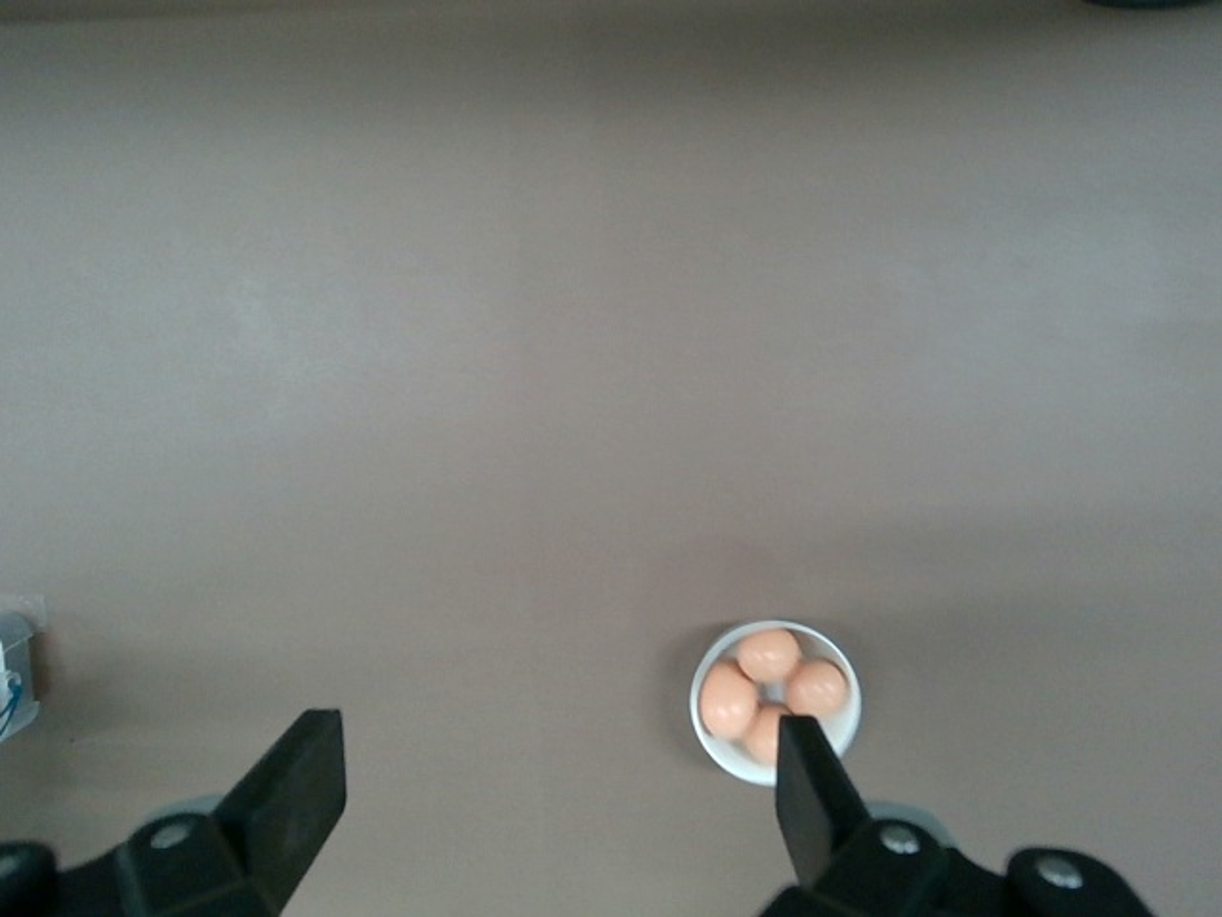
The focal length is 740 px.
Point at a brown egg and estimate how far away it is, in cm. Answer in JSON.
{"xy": [728, 692], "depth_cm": 52.5}
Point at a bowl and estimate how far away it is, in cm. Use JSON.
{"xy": [728, 753], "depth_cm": 53.3}
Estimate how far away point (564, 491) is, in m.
0.562
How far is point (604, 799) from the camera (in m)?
0.578
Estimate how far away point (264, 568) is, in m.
0.566
